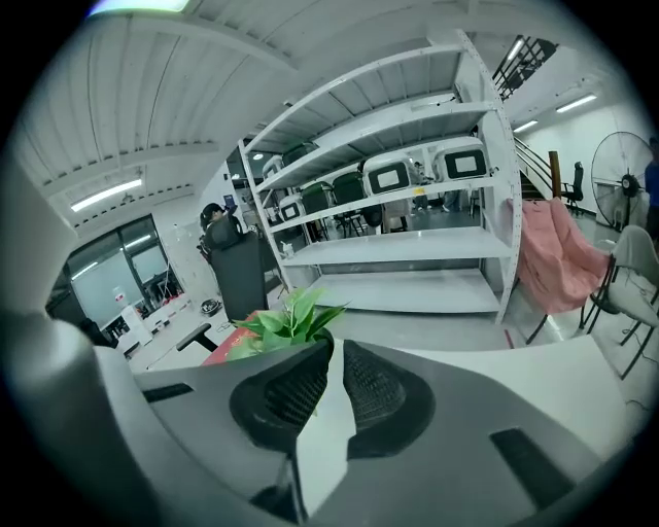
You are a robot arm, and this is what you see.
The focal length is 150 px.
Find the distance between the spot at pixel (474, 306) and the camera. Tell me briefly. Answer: The camera is separated from the spot at pixel (474, 306) by 35.2 in.
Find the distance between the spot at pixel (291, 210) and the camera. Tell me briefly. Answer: The camera is separated from the spot at pixel (291, 210) by 57.1 in.
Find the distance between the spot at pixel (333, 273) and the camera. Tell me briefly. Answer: The camera is separated from the spot at pixel (333, 273) by 85.7 in.
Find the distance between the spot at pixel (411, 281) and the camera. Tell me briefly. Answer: The camera is separated from the spot at pixel (411, 281) by 57.2 in.
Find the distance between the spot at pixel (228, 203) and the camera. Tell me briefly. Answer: The camera is separated from the spot at pixel (228, 203) by 150.4 in.
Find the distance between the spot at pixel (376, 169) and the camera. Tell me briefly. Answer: The camera is separated from the spot at pixel (376, 169) by 32.4 in.
